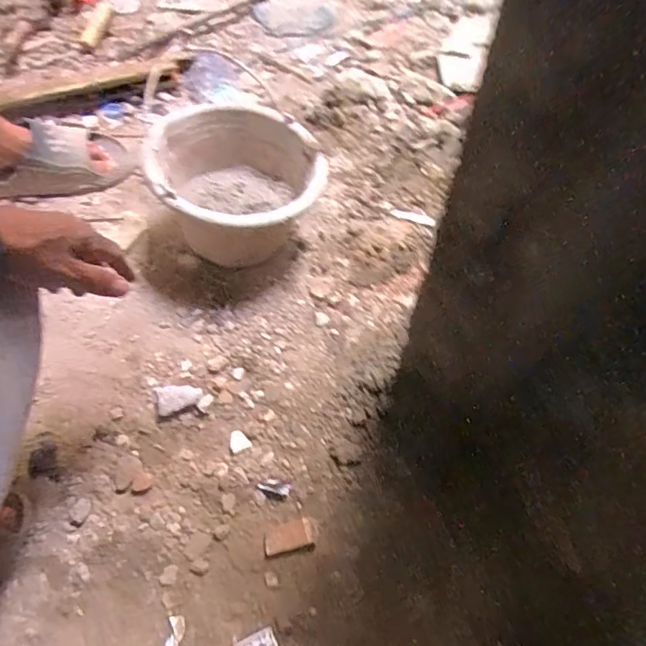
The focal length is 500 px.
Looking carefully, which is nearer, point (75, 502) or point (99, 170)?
point (75, 502)

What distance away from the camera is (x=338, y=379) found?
0.686 meters

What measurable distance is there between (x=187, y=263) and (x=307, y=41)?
72.5 centimetres

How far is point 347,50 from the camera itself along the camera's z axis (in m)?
1.116

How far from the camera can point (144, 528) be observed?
1.923 ft

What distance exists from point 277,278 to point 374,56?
2.219 feet

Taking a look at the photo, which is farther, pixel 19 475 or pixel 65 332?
pixel 65 332

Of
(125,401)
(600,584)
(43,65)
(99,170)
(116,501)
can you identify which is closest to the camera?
(600,584)

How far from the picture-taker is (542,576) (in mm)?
549

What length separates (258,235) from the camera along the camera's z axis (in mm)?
820

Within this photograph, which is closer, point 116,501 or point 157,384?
point 116,501

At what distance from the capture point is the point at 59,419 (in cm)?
66.2

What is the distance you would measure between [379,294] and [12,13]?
1.215m

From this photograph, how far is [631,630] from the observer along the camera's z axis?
1.684ft

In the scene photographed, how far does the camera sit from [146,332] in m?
0.722

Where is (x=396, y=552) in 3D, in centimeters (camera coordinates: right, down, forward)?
(8.5, 26.4, 57.4)

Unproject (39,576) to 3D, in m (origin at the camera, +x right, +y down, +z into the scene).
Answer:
(-0.323, 0.289, 0.567)

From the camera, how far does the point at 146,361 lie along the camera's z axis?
0.700 meters

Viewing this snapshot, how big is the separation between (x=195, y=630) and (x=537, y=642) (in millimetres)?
364

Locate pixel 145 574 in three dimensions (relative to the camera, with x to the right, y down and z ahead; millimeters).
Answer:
(-202, 286, 568)

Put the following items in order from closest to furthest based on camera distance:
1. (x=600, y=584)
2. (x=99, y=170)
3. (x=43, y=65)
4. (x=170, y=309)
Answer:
1. (x=600, y=584)
2. (x=170, y=309)
3. (x=99, y=170)
4. (x=43, y=65)

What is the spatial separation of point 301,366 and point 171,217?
35.2cm

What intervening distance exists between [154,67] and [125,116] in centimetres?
11.3
